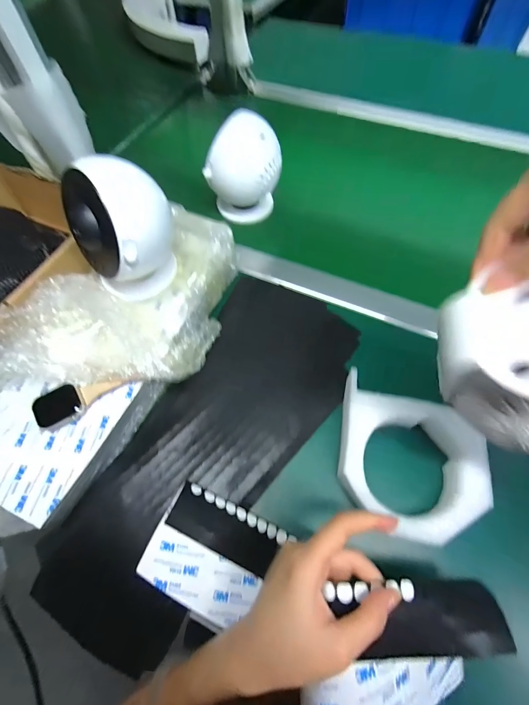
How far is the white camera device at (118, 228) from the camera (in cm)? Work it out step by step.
Opposite edges: (85, 156), (156, 295)
True size ≈ 14.8 cm
Apparent size = sqrt((156 - 85)^2 + (295 - 156)^2) = 156 px
Focal length ≈ 320 px
Depth = focal length * true size / apparent size = 320 * 14.8 / 156 = 30.4 cm
